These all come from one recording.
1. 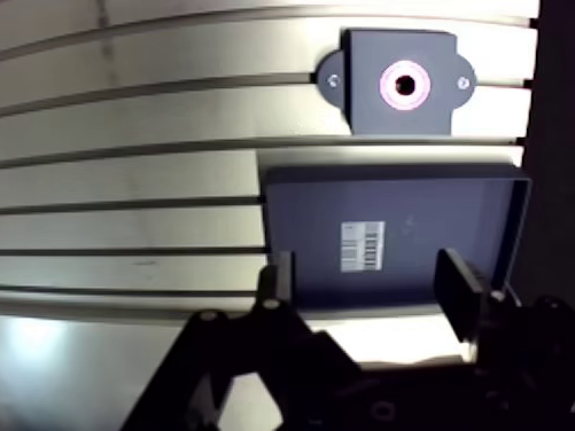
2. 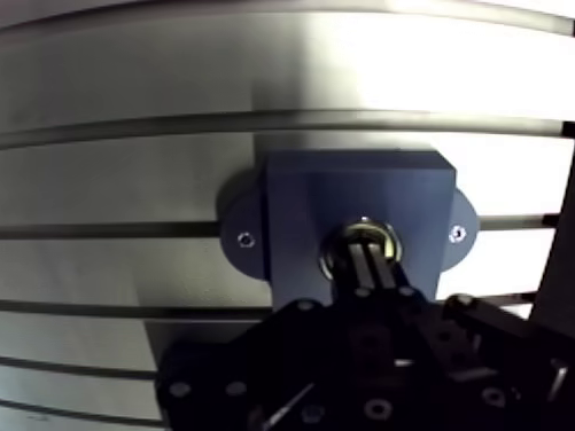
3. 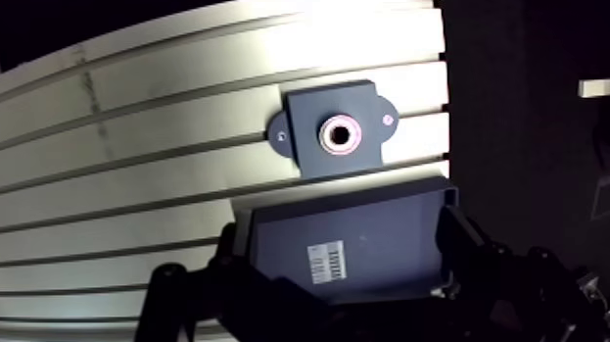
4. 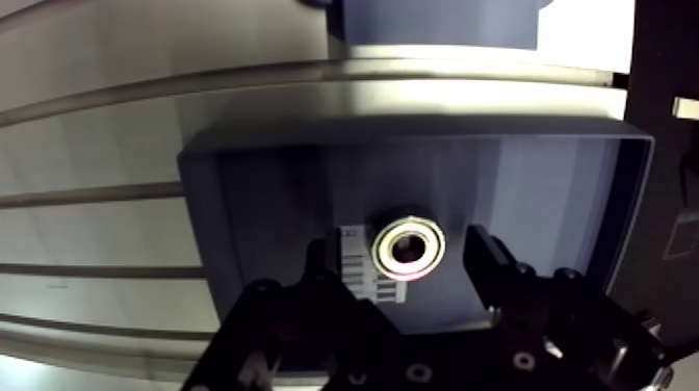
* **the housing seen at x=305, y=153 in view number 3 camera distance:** 319 mm
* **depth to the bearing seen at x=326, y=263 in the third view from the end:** 176 mm
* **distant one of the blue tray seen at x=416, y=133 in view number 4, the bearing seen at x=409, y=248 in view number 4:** The bearing
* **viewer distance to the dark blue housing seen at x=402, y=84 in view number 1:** 289 mm
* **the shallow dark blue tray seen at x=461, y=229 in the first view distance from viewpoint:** 362 mm
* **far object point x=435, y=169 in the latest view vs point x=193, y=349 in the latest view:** Point x=193, y=349 in the latest view
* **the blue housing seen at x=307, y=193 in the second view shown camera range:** 168 mm
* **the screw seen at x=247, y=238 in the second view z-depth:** 193 mm
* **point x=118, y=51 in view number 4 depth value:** 149 mm
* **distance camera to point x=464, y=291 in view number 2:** 219 mm
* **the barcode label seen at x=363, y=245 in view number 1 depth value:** 373 mm
